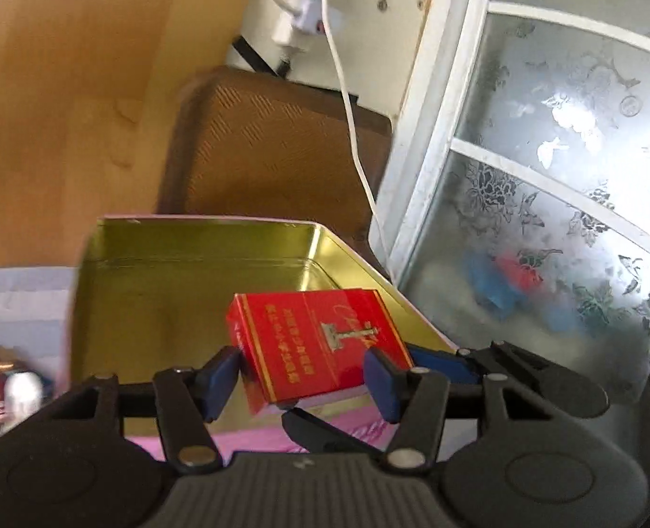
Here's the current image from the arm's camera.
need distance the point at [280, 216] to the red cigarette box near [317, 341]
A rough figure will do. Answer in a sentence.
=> The point at [280, 216] and the red cigarette box near [317, 341] sit about 36 cm from each other.
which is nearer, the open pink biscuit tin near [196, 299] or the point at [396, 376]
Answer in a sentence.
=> Of the open pink biscuit tin near [196, 299] and the point at [396, 376], the camera is closer to the point at [396, 376].
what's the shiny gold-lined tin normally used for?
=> storing things, like biscuits or sweets
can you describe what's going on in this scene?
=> a black gripper is reaching toward a red box with gold writing, which sits at an open tin with a shiny gold inside. behind it are a brown woven-looking surface, a white cable and a wooden surface. on the right there's a frosted glass panel with a floral pattern and a white frame.
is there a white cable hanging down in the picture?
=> yes, a white cable hangs down near the middle of the view.
